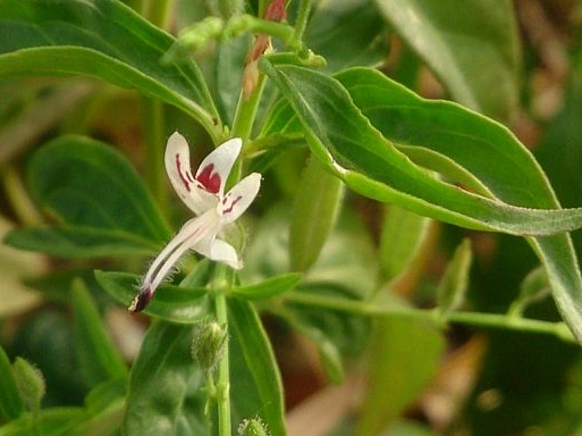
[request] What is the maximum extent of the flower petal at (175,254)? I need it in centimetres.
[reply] 1.2 centimetres
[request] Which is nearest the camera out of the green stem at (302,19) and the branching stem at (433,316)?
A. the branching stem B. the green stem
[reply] B
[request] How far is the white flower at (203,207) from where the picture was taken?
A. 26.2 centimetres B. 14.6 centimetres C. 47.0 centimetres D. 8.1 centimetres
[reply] B
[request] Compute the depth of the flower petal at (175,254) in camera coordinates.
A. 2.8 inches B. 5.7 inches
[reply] B
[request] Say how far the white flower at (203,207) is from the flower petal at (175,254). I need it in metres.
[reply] 0.005 metres
